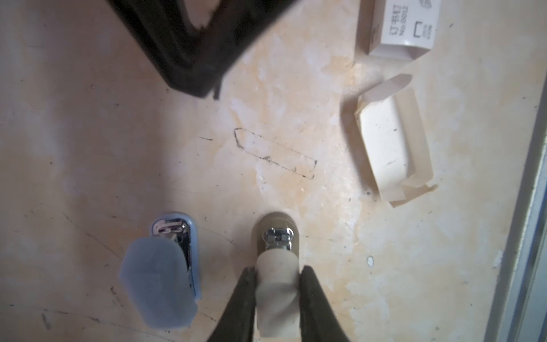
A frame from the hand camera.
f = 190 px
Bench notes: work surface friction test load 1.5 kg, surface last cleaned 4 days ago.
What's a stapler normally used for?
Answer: It fastens sheets of paper together with staples.
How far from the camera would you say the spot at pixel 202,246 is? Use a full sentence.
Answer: The scene depth at the spot at pixel 202,246 is 13.1 centimetres.
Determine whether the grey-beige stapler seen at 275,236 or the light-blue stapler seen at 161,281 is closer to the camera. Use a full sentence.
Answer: The nearer to the camera, of the grey-beige stapler seen at 275,236 and the light-blue stapler seen at 161,281, is the light-blue stapler.
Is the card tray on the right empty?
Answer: Yes, it looks empty.
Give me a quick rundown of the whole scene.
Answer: A beige, marbled and scratched surface seen from above, with two small stapler-like items near the bottom, one pale blue and one grey-beige between dark gripper fingers. On the right are an open white card tray and a small printed white box. A blurry black jaw-like part hangs in at the top, and a grey metal-looking strip runs along the right edge.
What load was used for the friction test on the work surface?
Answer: 1.5 kg
